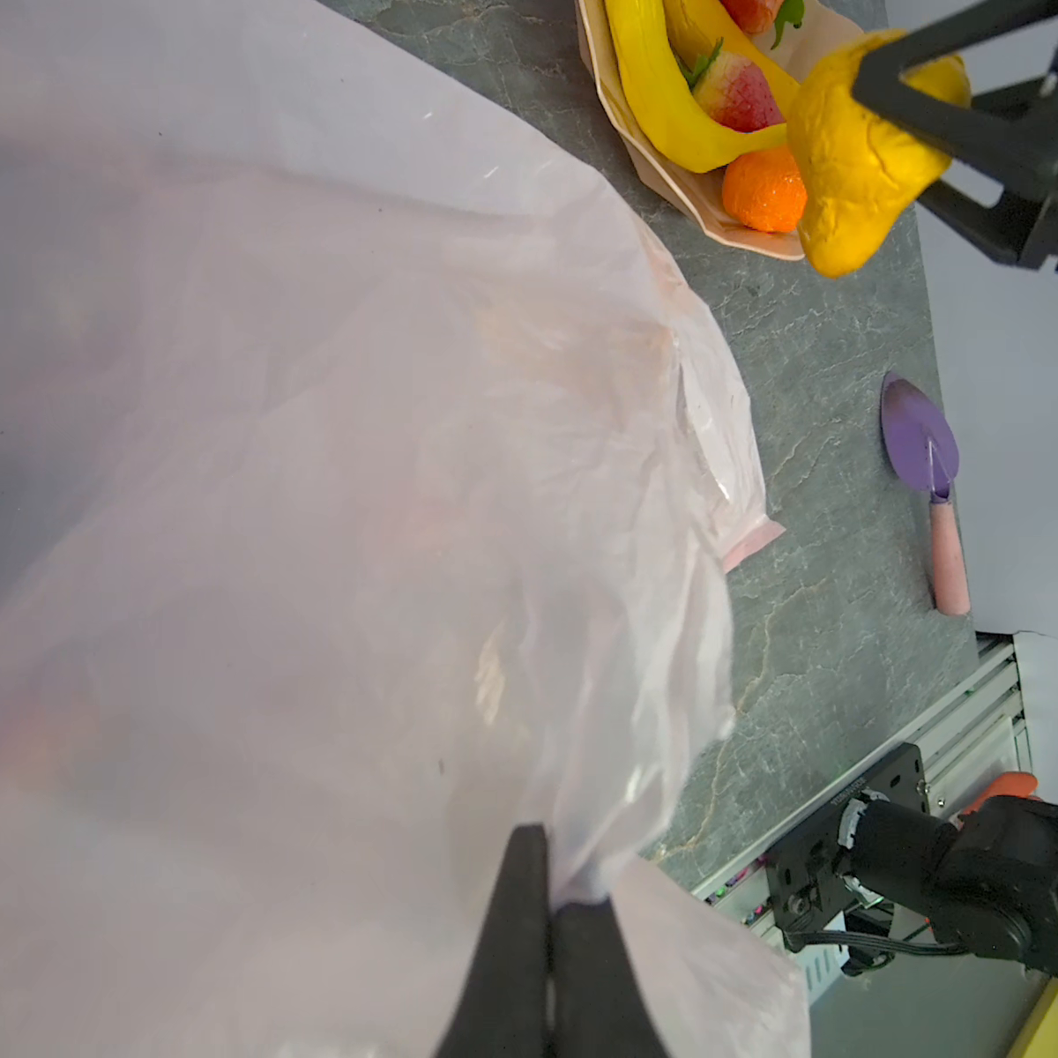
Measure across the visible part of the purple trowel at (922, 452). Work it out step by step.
Physical size: about 20.2 cm
Edge pixels: (898, 375), (969, 596)
Size in pixels = sqrt((969 - 898)^2 + (596 - 375)^2) = 232 px
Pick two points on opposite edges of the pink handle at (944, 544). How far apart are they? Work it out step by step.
Physical size: about 9.7 cm
Edge pixels: (939, 503), (954, 614)
Size in pixels = sqrt((954 - 939)^2 + (614 - 503)^2) = 112 px
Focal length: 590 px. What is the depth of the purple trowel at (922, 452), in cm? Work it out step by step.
Distance from the camera = focal length * physical size / size in pixels = 590 * 20.2 / 232 = 51.4 cm
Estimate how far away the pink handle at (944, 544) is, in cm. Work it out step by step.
Distance from the camera = focal length * physical size / size in pixels = 590 * 9.7 / 112 = 51.1 cm
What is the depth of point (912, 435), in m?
0.527
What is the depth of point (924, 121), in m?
0.192
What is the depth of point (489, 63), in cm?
33.6
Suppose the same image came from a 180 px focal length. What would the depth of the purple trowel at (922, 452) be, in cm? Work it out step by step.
Distance from the camera = focal length * physical size / size in pixels = 180 * 20.2 / 232 = 15.7 cm
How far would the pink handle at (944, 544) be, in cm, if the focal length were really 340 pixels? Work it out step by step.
Distance from the camera = focal length * physical size / size in pixels = 340 * 9.7 / 112 = 29.4 cm
